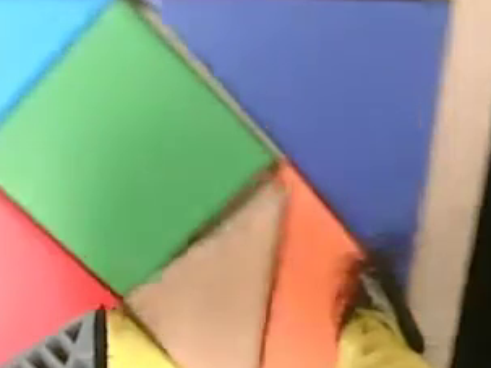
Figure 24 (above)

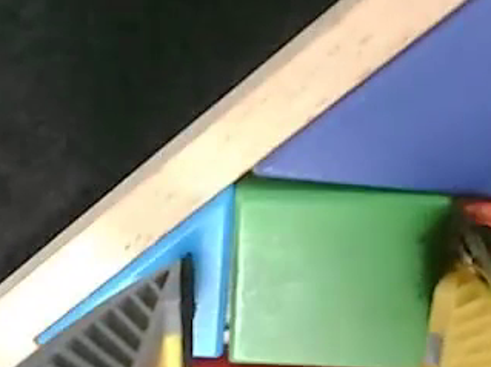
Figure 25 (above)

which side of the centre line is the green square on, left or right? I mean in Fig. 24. left
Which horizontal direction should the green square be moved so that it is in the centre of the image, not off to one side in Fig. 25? left
